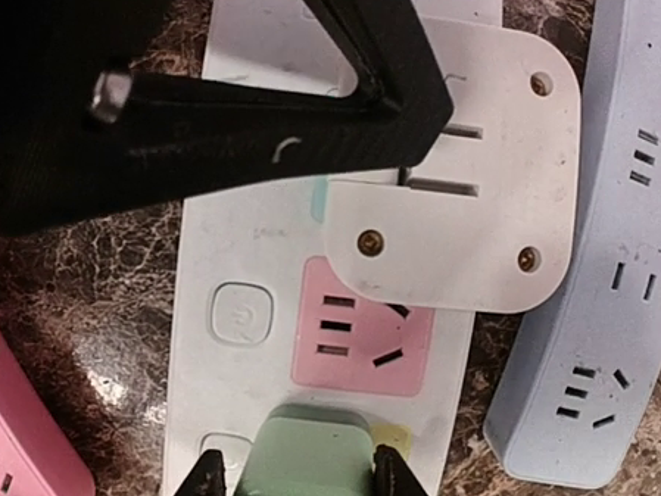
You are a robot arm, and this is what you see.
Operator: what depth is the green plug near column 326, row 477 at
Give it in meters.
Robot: The green plug near column 326, row 477 is at a depth of 0.085m.
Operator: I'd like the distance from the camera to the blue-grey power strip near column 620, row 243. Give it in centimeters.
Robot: Measured from the camera, the blue-grey power strip near column 620, row 243 is 12.7cm away.
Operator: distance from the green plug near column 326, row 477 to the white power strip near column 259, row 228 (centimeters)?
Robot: The distance separating the green plug near column 326, row 477 and the white power strip near column 259, row 228 is roughly 6.2cm.
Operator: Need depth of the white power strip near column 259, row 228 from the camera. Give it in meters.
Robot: From where the picture was taken, the white power strip near column 259, row 228 is about 0.123m away.
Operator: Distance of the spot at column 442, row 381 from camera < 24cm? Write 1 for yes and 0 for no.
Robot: 1
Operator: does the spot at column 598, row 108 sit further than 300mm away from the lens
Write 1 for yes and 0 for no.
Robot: 0
